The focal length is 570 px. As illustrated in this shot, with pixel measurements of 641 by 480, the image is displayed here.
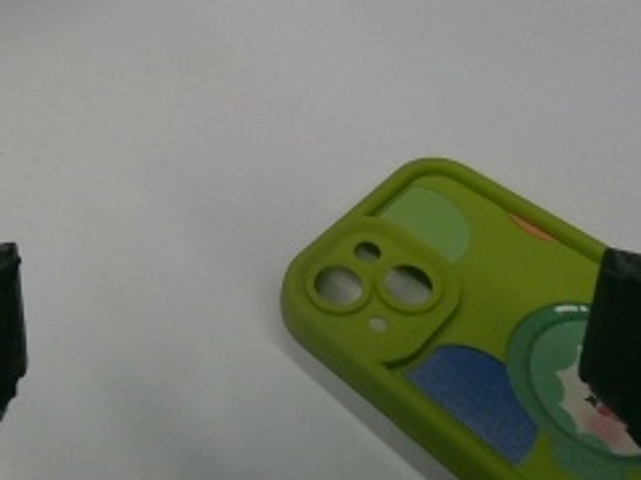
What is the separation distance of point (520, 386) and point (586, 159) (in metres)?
0.093

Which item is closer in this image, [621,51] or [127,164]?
[127,164]

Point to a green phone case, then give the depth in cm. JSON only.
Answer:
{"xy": [489, 338], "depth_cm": 14.8}

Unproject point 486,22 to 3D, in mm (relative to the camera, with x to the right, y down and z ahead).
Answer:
(68, -91, 246)

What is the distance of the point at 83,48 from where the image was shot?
0.229 meters

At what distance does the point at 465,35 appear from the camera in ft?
0.788

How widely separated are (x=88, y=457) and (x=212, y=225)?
0.245 feet

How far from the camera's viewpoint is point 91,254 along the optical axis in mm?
167

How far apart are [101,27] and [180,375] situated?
170 millimetres

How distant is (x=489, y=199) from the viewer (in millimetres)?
175

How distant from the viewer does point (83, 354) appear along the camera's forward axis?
0.148m

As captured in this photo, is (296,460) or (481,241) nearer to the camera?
(296,460)

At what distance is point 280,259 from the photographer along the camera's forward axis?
0.554 ft

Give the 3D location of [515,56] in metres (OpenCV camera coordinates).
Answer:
(0.075, -0.072, 0.232)

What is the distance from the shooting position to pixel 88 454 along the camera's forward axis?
5.23 inches

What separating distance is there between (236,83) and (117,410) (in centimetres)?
13.1

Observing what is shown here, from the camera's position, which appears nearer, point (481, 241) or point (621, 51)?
point (481, 241)

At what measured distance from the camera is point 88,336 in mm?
151
